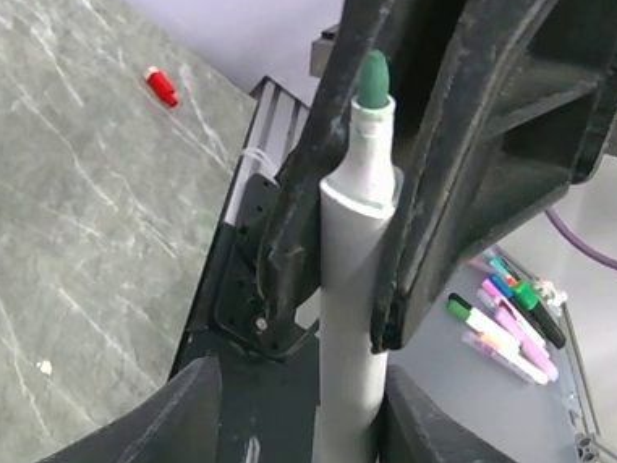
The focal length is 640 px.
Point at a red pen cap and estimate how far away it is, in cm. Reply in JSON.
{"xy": [161, 86], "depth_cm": 57.7}
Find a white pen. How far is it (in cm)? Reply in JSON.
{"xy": [352, 280], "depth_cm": 9.4}
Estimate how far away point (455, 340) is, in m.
0.697
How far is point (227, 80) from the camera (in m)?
0.682
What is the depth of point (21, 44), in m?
0.500
